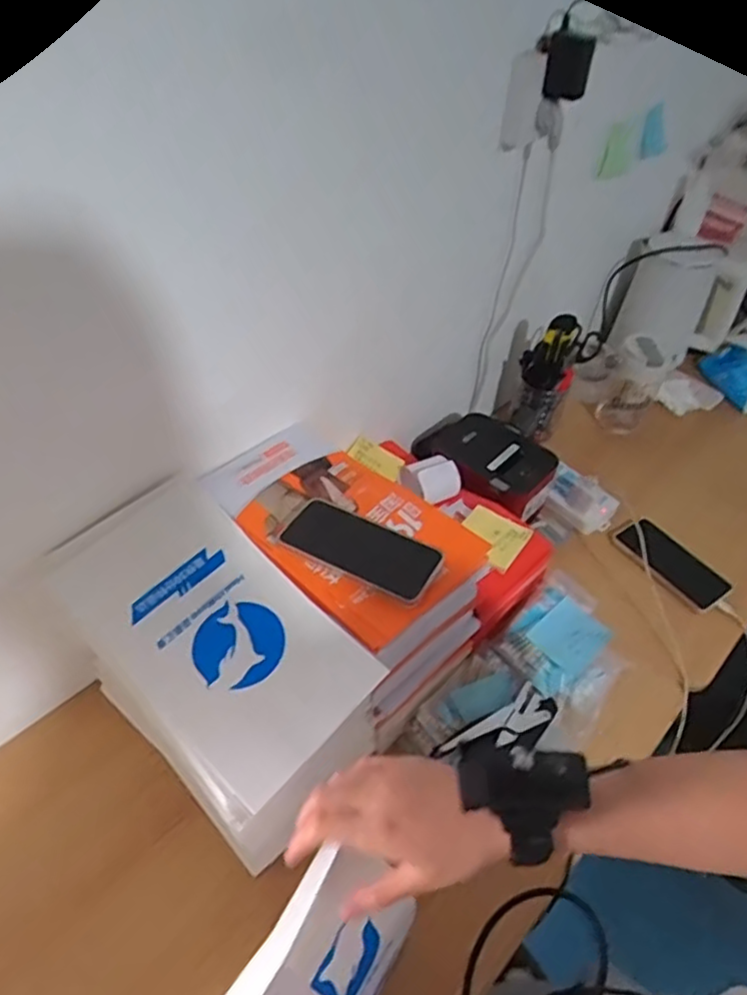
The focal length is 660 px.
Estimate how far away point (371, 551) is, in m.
0.639
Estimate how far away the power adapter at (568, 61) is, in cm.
71.4
